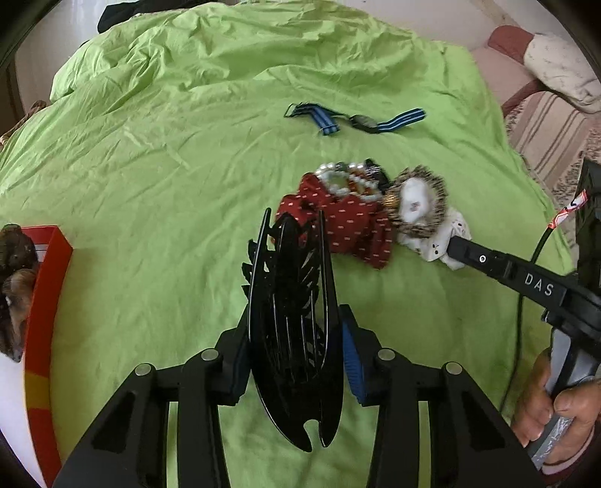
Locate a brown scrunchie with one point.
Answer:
[13,285]

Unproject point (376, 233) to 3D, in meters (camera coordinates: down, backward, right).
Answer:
(-0.012, -0.150, 0.053)

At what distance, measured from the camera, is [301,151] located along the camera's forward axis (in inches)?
8.70

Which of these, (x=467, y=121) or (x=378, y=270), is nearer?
(x=378, y=270)

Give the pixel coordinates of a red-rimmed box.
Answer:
[41,297]

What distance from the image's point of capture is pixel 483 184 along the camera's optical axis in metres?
0.269

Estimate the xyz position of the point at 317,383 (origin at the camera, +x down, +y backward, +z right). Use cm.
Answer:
(5.7, -8.7, 0.8)

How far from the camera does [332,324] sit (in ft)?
0.324

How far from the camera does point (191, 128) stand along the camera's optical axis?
0.219 m

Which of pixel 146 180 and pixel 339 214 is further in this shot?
pixel 146 180

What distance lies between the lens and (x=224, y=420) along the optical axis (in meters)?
0.095

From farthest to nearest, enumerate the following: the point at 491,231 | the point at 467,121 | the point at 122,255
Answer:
1. the point at 467,121
2. the point at 491,231
3. the point at 122,255

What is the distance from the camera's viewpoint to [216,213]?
16.4cm

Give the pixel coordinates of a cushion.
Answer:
[556,113]

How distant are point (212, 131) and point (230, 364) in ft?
0.782

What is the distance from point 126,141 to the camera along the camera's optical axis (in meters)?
0.198

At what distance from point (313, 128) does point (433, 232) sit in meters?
0.185

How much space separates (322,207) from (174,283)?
0.105m

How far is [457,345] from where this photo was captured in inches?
5.50

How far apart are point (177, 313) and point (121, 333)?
4.3 centimetres
